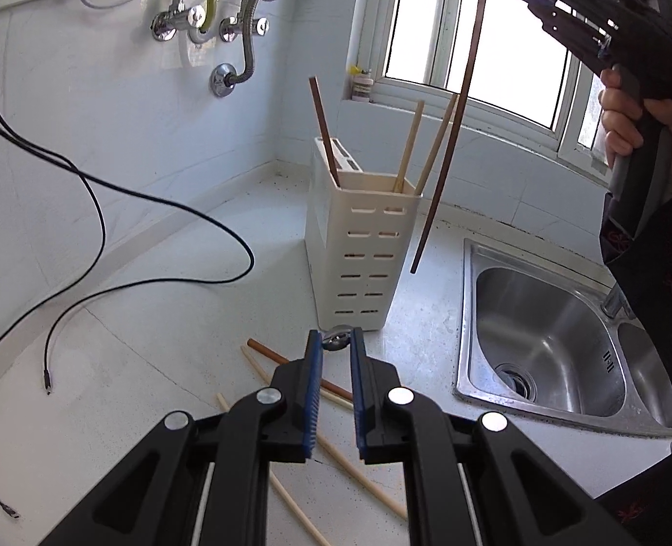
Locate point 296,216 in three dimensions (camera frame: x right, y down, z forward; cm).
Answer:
(-7.4, -10.6, 55.2)

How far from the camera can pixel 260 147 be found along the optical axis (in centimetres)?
63.1

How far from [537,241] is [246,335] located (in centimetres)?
63.4

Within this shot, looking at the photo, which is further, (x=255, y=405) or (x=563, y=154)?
(x=563, y=154)

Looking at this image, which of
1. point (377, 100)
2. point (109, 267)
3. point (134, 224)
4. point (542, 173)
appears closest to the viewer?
point (109, 267)

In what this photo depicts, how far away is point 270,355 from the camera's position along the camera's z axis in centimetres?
29.3

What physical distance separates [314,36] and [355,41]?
9.5cm

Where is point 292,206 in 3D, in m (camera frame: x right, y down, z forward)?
(-0.088, -0.132, 0.584)

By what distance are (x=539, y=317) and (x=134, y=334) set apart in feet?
2.377

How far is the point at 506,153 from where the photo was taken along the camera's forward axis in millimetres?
513

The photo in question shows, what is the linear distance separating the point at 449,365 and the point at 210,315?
283 millimetres

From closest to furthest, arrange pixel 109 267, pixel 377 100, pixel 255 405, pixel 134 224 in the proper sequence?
pixel 255 405, pixel 109 267, pixel 134 224, pixel 377 100

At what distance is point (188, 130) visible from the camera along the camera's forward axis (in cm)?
40.9

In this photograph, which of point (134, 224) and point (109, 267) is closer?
point (109, 267)

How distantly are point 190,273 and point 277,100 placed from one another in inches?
18.32

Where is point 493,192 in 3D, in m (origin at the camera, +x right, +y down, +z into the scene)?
(0.342, -0.174, 0.568)

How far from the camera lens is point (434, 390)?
28.4cm

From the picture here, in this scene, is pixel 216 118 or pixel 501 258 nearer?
pixel 216 118

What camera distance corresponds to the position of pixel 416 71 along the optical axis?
57.5 centimetres

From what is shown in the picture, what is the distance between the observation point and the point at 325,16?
1.561 ft

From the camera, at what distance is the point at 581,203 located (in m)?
0.485

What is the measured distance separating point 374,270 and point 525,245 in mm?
503

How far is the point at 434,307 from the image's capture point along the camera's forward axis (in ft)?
1.286
